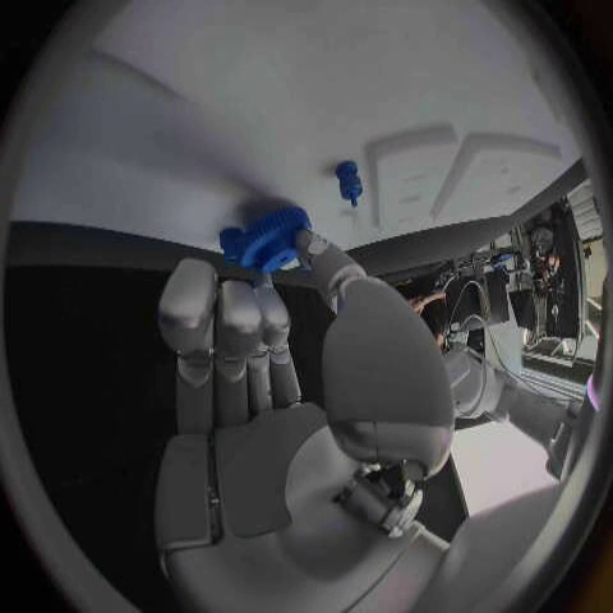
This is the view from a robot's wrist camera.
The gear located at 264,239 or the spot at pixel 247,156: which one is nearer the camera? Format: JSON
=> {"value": "spot at pixel 247,156"}
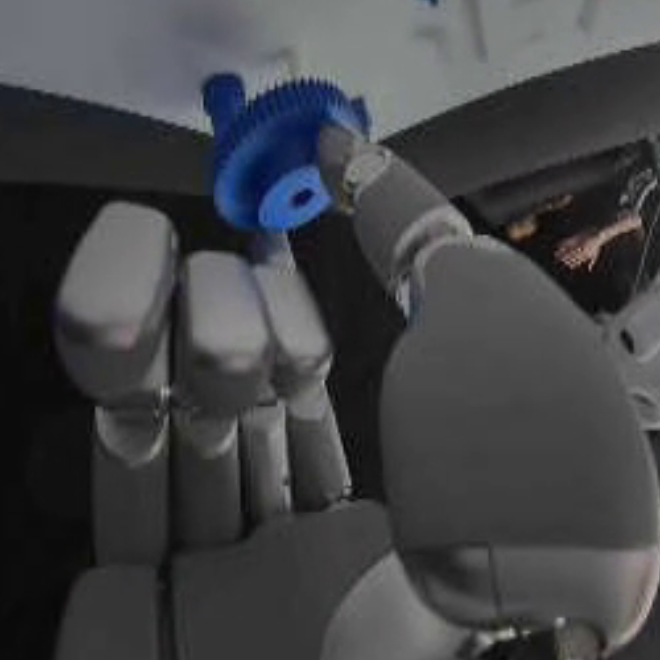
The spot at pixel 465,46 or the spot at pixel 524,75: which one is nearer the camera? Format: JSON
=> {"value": "spot at pixel 465,46"}
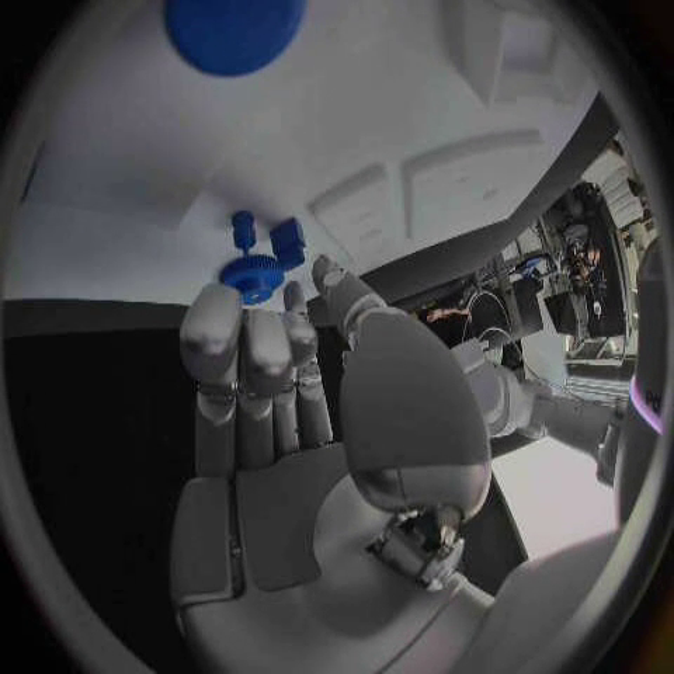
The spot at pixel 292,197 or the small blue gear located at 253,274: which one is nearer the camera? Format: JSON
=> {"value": "spot at pixel 292,197"}
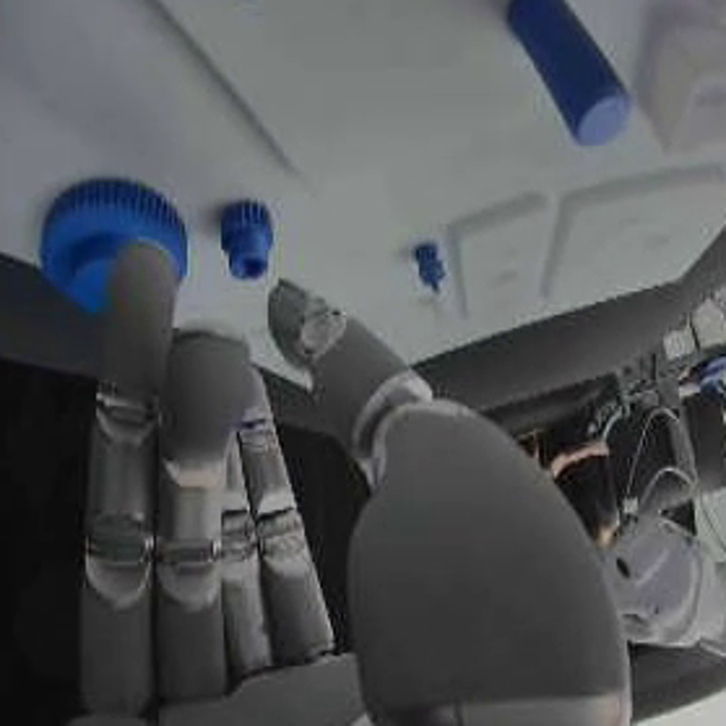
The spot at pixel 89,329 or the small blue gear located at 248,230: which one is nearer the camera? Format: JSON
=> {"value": "small blue gear located at 248,230"}
